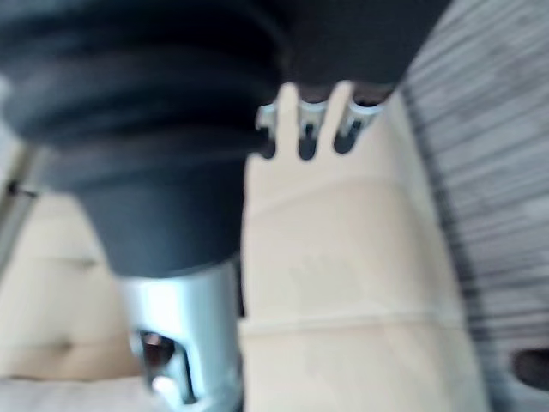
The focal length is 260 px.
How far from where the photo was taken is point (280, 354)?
0.308 metres

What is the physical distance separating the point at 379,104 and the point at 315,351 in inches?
10.09

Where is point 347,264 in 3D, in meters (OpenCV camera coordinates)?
(0.090, 0.054, 0.288)

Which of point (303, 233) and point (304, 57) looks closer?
point (304, 57)

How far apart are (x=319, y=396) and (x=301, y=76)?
0.941 ft

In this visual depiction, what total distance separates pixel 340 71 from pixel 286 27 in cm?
2.7

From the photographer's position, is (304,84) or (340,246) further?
(340,246)

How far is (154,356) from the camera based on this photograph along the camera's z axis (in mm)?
61

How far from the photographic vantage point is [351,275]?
28.0 cm

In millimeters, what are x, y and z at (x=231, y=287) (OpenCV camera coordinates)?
(-9, 18, 65)

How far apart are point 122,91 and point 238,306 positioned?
0.055 meters

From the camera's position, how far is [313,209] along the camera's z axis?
34.8 cm

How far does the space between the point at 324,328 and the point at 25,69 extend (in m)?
0.295

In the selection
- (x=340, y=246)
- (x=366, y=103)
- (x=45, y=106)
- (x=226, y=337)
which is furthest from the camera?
(x=340, y=246)

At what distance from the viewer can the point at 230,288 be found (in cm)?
6.4

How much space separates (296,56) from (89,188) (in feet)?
0.191

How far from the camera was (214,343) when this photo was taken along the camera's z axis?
64 millimetres

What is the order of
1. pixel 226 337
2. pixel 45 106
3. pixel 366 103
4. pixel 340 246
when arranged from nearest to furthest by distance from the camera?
pixel 45 106 → pixel 226 337 → pixel 366 103 → pixel 340 246

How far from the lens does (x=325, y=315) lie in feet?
0.928

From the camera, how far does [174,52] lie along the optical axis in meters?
0.044

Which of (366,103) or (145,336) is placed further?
(366,103)

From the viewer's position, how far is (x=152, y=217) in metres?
0.052

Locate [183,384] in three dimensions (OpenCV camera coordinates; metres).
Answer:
(-0.021, 0.042, 0.064)
